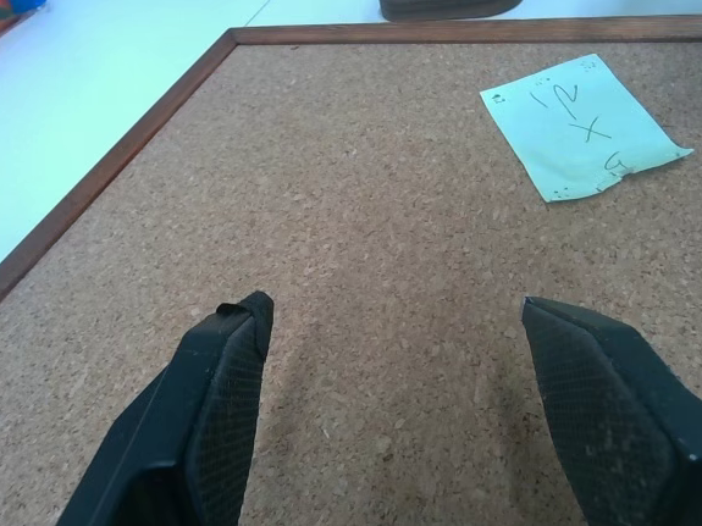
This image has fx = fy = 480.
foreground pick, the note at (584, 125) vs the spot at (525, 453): The spot at (525, 453)
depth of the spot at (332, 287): 16 centimeters
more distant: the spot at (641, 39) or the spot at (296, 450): The spot at (641, 39)
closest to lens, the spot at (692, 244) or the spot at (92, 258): The spot at (692, 244)
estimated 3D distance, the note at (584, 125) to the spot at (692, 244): 6 centimeters
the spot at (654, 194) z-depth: 16 centimeters
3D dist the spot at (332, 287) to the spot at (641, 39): 18 centimeters
